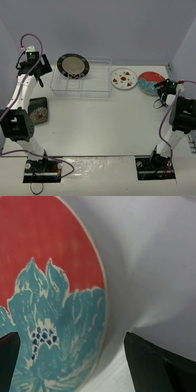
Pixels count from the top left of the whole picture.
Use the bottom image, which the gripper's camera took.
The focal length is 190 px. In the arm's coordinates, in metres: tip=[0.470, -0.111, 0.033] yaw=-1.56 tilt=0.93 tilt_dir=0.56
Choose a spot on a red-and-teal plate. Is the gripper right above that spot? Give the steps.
Red-and-teal plate: pixel (34, 302)
Spot straight below the gripper: (81, 333)
Offset right in the image ≈ -0.062 m
Offset up in the image ≈ 0.024 m
Image right, in the arm's axes = (cos(yaw), sin(yaw)) = (cos(-1.56), sin(-1.56)) = (0.011, -1.000)
Image up, in the arm's axes = (-sin(yaw), cos(yaw)) = (1.000, 0.011)
Move = offset right × image right + offset up × image up = -0.062 × (0.011, -1.000) + 0.024 × (1.000, 0.011) = (0.023, 0.062) m
Goal = tip + move = (0.470, -0.111) + (0.023, 0.062) = (0.493, -0.049) m
Distance to move = √(0.023² + 0.062²) = 0.066 m
Lined up (within 0.02 m)? 0.066 ≥ 0.02, so no
